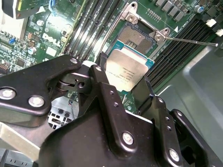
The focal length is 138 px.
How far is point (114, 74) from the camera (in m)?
0.147
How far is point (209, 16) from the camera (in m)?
0.161
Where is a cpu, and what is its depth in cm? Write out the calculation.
Position in the image: (127, 69)
Edge pixels: (107, 58), (141, 78)
Size in the image = √((141 − 107)² + (78 − 58)²) = 39 px
Physical size ≈ 4.3 cm
Distance from the camera = focal length × physical size / size in the image = 138 × 4.3 / 39 = 15.2 cm
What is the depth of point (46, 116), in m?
0.063
